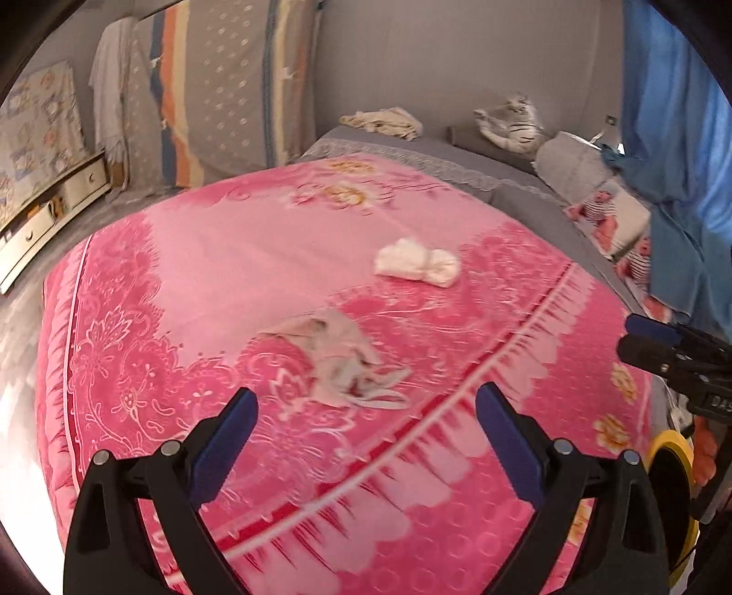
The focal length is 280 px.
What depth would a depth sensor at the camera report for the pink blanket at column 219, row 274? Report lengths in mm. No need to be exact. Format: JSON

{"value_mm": 249}

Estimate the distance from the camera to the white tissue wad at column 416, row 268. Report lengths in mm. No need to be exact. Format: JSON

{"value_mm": 263}

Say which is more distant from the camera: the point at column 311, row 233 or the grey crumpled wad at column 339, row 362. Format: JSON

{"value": "point at column 311, row 233"}

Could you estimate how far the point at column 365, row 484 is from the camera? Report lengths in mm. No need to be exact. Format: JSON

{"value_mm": 141}

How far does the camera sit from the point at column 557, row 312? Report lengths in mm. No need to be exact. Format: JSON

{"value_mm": 272}

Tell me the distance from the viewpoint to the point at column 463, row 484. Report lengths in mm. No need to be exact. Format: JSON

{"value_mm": 143}

